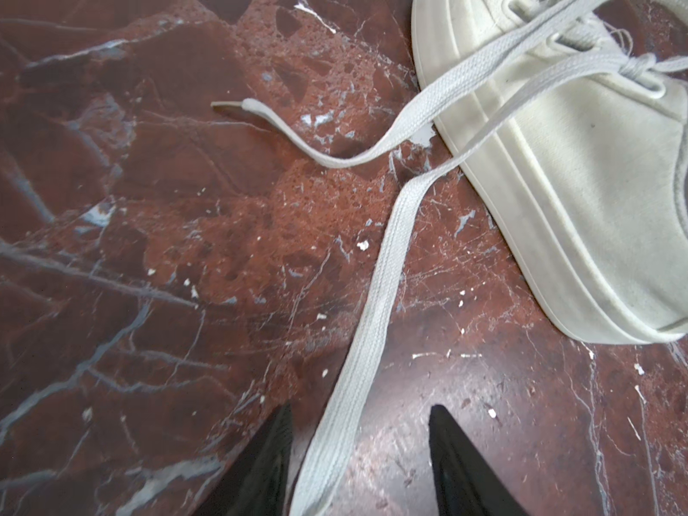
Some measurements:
Panning which way, right or left, would bring the knot near (641, 63) through the centre of the view before it exits?
A. left
B. right
B
Relative to the knot near (641, 63), is a leftward gripper move in the camera view a move away from or toward it?
A. away from
B. toward
A
If pixels are streamed from the bottom row upward, does the knot near (641, 63) arrive after the cream thick-soled low-top sneaker near (632, 219)?
A. no
B. yes
B
